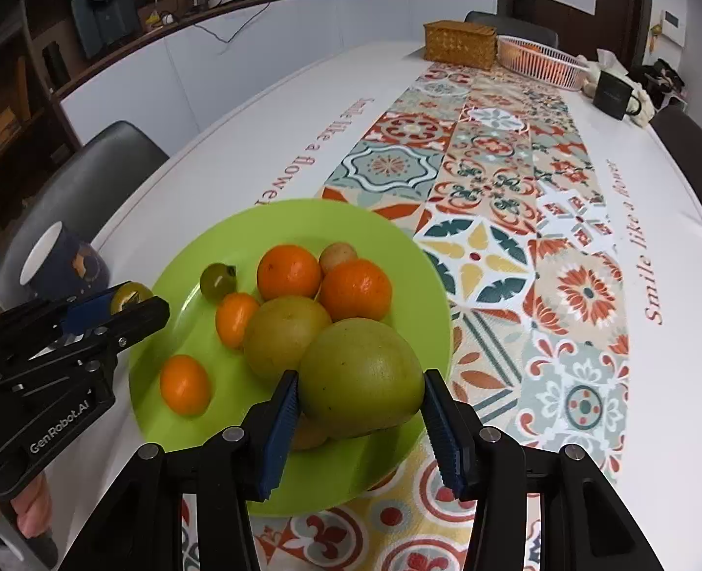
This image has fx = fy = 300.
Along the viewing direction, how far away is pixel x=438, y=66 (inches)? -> 19.8
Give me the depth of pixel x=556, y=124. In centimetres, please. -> 33.4
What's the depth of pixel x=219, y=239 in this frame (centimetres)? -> 22.3
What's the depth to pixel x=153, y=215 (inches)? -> 11.6
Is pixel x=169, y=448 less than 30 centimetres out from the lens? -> yes
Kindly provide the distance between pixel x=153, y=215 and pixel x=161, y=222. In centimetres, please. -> 3.0
